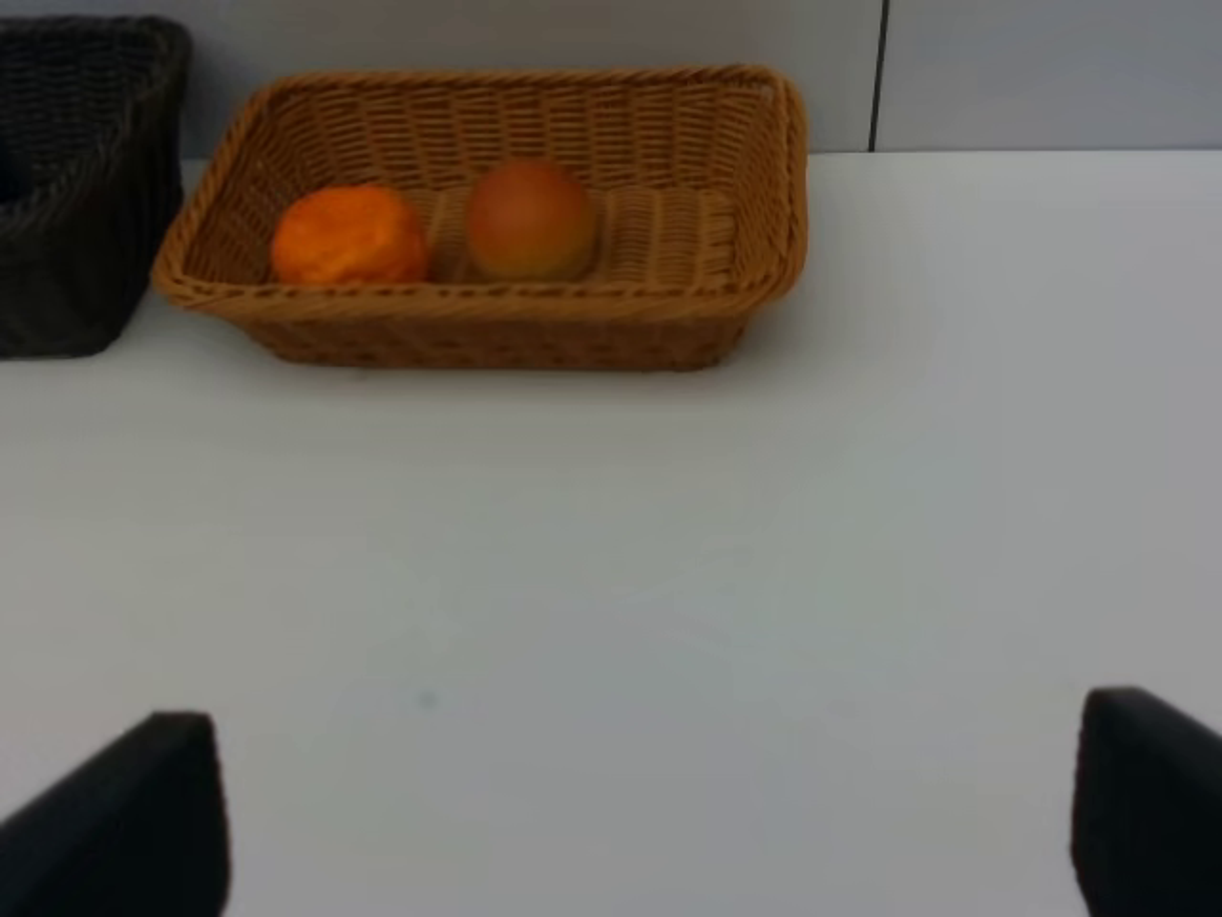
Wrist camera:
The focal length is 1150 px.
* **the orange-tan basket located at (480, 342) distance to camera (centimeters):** 54
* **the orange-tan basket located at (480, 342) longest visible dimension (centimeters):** 29
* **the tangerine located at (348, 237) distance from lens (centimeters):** 53
